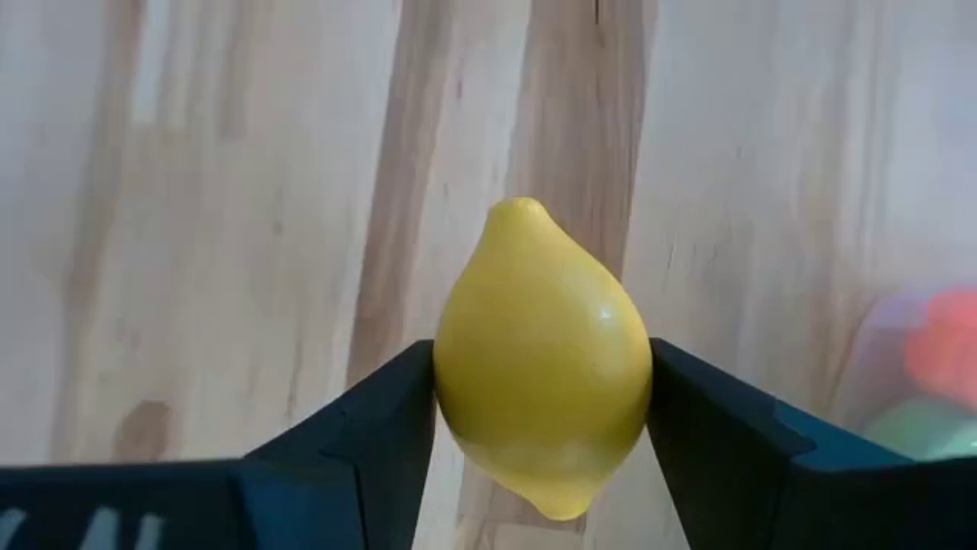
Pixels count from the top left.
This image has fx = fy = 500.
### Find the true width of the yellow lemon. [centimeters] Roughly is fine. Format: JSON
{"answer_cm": 4}

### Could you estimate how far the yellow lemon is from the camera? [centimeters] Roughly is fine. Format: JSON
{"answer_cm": 9}

